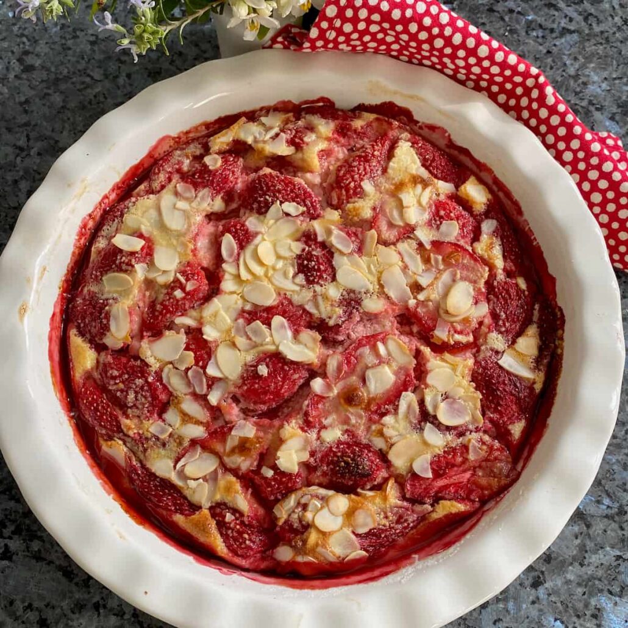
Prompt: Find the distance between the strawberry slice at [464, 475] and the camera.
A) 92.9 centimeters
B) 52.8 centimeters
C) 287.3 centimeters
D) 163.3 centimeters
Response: B) 52.8 centimeters

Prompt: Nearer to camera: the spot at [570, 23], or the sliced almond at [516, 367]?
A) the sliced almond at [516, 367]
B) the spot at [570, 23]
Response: A) the sliced almond at [516, 367]

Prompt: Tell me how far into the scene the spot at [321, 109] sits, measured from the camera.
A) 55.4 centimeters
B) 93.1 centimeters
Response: A) 55.4 centimeters

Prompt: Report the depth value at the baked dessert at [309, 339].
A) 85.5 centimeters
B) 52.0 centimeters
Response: B) 52.0 centimeters

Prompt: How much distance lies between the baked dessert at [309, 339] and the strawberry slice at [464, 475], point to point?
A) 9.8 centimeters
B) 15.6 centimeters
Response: A) 9.8 centimeters

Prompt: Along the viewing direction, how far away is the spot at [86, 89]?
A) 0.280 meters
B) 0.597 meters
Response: B) 0.597 meters

